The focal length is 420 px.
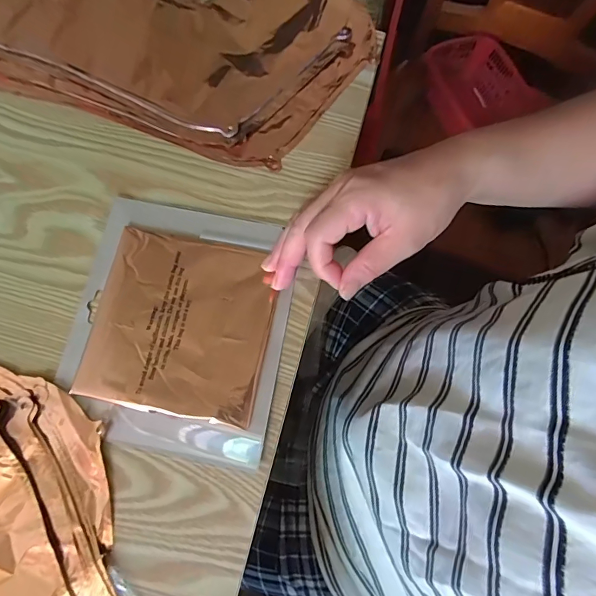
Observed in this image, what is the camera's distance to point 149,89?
0.379 m

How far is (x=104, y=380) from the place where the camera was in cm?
29.7

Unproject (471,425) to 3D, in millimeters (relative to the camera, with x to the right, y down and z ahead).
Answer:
(109, 82, 274)

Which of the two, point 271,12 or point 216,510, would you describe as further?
point 271,12

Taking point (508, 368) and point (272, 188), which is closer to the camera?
point (508, 368)

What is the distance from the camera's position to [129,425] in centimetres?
29.3

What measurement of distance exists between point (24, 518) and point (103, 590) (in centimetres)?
7.3

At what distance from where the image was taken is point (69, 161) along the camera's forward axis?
1.178 feet

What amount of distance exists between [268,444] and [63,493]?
150 mm

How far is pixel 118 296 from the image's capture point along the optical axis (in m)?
0.316

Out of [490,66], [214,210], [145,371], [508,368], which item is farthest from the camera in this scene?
[490,66]

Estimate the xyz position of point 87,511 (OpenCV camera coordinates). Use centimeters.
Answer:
(-14.9, 15.0, 27.7)

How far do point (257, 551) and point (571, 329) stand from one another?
0.396 m

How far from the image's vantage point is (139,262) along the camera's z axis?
326mm

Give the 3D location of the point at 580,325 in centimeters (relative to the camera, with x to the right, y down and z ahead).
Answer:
(14.8, 1.5, 23.4)

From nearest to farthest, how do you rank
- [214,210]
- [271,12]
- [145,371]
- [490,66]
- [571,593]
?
[571,593], [145,371], [214,210], [271,12], [490,66]

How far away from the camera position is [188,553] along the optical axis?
277mm

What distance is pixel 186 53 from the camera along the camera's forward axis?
399 millimetres

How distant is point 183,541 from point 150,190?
10.92 inches

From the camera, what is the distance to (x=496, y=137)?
298 millimetres

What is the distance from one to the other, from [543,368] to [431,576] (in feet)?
0.488

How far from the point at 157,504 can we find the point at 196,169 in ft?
0.896

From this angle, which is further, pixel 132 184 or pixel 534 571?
pixel 132 184
